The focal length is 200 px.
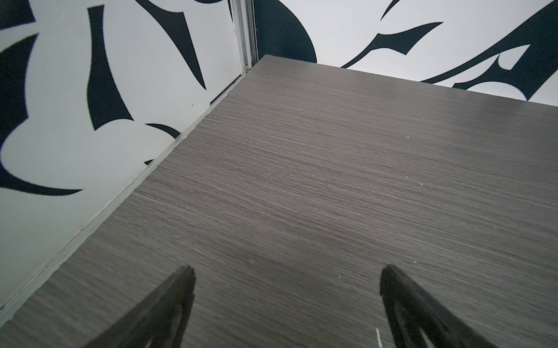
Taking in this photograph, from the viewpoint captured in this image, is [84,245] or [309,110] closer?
[84,245]

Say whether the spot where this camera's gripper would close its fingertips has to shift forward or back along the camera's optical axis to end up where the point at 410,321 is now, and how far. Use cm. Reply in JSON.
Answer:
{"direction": "back", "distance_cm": 2.5}

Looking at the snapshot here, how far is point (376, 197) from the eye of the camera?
200 millimetres

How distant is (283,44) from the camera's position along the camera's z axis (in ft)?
1.399

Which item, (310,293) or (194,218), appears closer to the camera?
(310,293)

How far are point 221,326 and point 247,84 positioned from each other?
315mm

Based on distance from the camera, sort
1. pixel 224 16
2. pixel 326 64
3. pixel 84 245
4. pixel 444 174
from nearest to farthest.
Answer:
1. pixel 84 245
2. pixel 444 174
3. pixel 224 16
4. pixel 326 64

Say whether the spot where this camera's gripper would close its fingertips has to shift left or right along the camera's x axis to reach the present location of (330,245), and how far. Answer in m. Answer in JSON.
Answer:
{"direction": "right", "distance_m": 0.039}

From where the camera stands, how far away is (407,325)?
7.2cm

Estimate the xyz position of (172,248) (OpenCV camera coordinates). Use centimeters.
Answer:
(-9.8, 6.7, 16.7)

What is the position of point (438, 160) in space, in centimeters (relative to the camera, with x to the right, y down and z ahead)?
(18.3, -0.6, 23.4)

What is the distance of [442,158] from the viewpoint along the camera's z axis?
0.772 ft

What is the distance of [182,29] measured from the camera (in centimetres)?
29.0

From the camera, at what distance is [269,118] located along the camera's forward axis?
28.3 centimetres

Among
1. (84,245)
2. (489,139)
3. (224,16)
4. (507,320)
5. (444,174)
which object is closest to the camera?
(507,320)

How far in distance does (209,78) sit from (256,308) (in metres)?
0.365

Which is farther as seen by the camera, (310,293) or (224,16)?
(224,16)

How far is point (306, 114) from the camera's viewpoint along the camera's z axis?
0.290 meters

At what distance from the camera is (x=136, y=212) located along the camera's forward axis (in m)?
0.188

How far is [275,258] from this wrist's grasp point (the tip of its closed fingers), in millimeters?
72

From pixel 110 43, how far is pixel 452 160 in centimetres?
41.0

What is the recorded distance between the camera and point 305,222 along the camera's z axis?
0.183 m

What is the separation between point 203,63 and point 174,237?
29.2 centimetres

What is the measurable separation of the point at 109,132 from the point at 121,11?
12.7 cm

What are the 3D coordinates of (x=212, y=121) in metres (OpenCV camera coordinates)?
(-0.103, -0.059, 0.276)

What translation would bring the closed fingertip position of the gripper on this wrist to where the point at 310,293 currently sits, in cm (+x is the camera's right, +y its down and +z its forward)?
(1.9, 3.9, 5.2)

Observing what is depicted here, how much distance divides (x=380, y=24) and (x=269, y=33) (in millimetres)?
220
